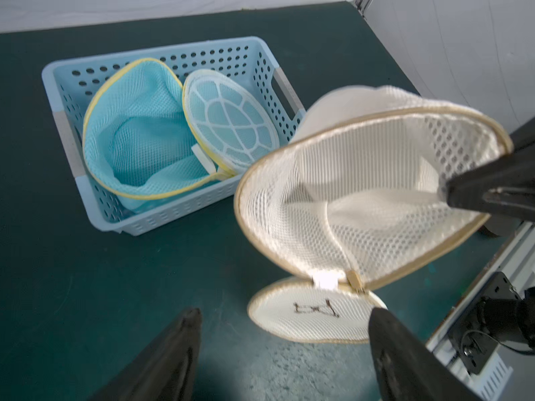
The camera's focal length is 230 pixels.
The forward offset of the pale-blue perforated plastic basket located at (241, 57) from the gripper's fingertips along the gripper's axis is 386 mm.
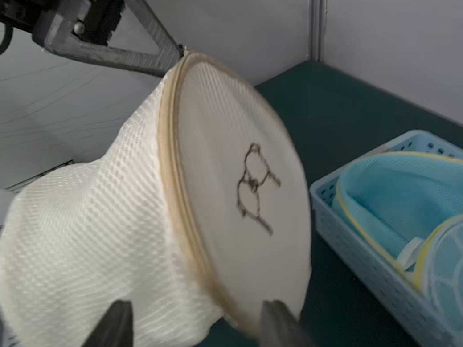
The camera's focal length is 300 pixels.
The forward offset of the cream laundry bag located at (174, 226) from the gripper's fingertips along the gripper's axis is 26 mm.
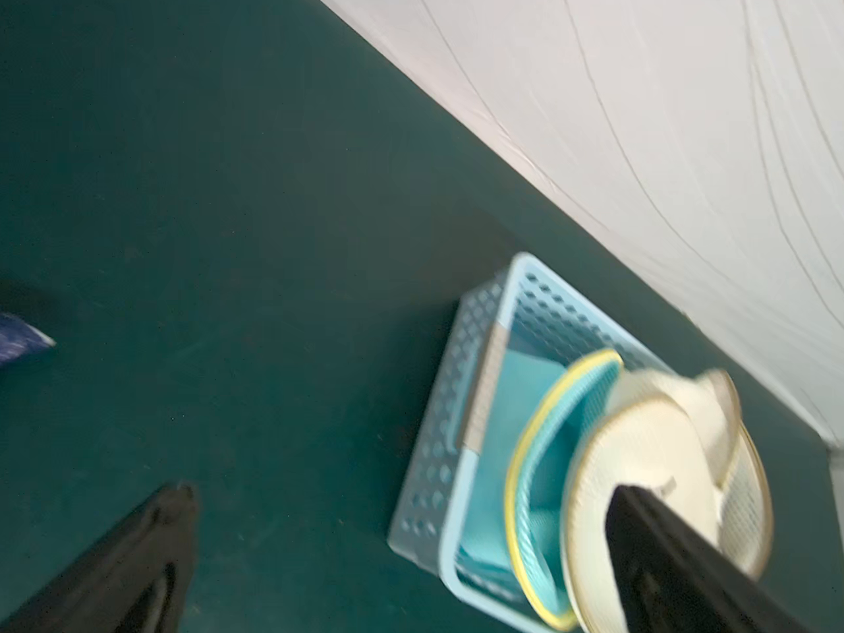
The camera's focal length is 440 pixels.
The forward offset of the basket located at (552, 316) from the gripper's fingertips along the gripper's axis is 247 mm.
